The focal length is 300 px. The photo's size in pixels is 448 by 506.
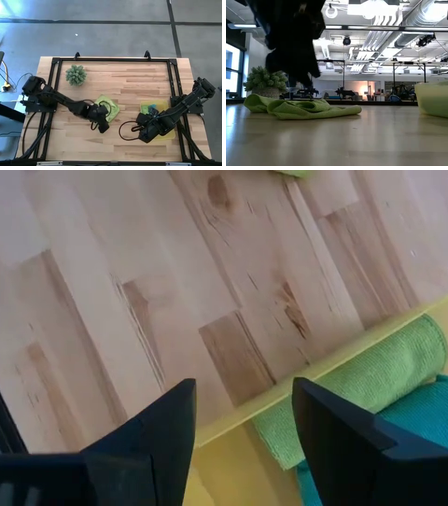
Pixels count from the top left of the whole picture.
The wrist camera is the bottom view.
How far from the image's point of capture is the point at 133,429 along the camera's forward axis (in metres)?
0.067

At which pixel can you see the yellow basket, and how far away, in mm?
[223,464], 260 mm

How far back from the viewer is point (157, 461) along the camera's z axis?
60 mm

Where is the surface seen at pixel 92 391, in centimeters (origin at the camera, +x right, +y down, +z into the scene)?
(-11.5, 4.7, 26.1)

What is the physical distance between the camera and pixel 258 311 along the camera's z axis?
0.863 feet

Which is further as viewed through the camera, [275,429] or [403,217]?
[403,217]

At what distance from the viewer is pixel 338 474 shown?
0.242 ft

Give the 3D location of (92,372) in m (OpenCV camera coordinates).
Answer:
(-0.115, 0.031, 0.261)

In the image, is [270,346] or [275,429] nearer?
[275,429]

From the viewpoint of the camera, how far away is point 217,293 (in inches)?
10.33

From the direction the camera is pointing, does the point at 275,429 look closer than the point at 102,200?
Yes

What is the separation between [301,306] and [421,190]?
14.7 centimetres

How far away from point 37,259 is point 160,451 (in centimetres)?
26.5

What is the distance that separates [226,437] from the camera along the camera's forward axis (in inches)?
10.26

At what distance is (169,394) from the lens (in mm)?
90

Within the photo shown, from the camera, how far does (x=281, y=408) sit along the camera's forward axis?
0.713 ft

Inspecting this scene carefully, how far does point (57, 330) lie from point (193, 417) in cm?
21.7
